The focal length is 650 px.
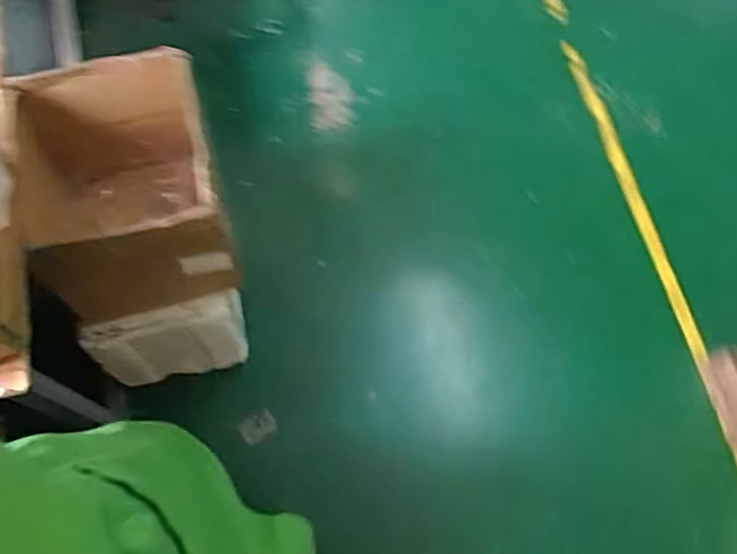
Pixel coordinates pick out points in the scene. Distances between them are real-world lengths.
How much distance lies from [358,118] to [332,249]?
1.277 ft

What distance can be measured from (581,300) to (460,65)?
29.80 inches

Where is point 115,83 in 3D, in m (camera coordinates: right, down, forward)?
(-0.420, -0.321, 1.071)

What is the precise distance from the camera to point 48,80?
1021mm

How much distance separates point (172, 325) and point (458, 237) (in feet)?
2.639

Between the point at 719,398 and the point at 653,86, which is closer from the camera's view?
the point at 719,398

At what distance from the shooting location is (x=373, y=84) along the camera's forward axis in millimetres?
1844

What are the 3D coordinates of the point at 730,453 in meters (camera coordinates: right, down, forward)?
(0.827, 0.403, 1.486)

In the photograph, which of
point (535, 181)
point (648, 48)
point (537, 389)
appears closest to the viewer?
point (537, 389)

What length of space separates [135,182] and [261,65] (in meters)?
0.676

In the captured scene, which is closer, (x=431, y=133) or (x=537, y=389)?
(x=537, y=389)

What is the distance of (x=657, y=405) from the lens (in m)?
1.573

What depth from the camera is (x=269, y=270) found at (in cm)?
162.0

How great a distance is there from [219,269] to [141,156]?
0.297 metres

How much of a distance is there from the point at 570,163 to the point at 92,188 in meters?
1.236

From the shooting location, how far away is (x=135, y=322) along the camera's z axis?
3.990 feet

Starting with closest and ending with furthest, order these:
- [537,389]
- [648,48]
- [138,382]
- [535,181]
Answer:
[138,382] < [537,389] < [535,181] < [648,48]

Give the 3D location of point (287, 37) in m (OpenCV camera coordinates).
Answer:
(-0.228, -0.678, 1.836)

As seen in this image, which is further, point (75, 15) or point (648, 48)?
point (648, 48)

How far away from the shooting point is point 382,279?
166.4cm

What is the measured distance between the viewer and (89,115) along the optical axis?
1161mm

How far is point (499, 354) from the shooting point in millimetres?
1657

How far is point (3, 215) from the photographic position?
85.0cm
